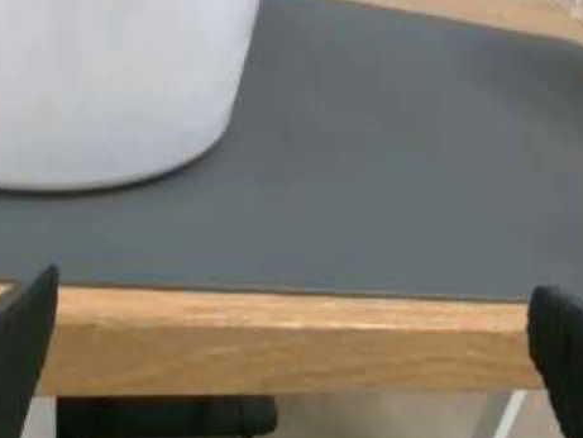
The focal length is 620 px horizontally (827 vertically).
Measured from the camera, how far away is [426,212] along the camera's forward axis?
0.298m

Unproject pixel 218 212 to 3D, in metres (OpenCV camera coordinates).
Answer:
(-0.030, -0.002, 0.251)

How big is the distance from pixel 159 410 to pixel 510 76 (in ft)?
2.946

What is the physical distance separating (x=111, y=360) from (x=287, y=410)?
1211mm

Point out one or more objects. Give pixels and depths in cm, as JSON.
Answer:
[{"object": "bowl", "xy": [4, 12], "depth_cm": 18.8}]

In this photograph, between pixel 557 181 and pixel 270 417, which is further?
pixel 270 417

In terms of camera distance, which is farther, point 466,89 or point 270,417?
point 270,417

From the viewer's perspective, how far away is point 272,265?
0.234 meters

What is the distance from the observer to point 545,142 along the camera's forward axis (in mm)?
419

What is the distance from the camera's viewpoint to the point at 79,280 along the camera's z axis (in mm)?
200

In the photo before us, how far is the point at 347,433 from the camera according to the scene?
1365mm

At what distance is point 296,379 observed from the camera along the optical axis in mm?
226

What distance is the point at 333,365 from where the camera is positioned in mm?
228

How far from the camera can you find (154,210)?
0.788 feet

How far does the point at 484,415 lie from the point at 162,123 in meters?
1.103

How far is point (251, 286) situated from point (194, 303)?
0.023 meters

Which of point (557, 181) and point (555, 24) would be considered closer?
point (557, 181)

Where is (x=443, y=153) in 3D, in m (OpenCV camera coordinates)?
(0.084, -0.026, 0.358)
